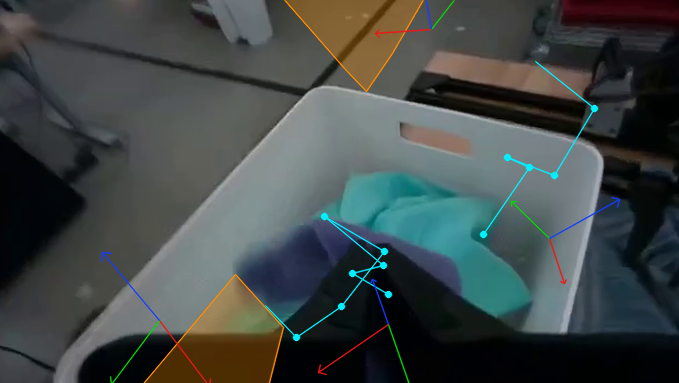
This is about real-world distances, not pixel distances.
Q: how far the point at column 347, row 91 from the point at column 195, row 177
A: Looks like 1.6 m.
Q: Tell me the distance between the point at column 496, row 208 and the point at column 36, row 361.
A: Somewhere around 1.7 m.
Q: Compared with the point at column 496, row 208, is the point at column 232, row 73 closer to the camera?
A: Nope
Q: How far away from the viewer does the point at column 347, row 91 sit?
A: I'd estimate 0.4 m.
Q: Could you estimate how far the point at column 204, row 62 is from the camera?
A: It's about 2.5 m away.
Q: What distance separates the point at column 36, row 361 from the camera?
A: About 1.3 m.
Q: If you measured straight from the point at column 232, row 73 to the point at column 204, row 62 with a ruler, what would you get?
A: 0.3 m or so.
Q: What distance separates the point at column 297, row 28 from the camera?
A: About 2.6 m.
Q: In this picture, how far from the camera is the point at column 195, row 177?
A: Roughly 1.8 m from the viewpoint.
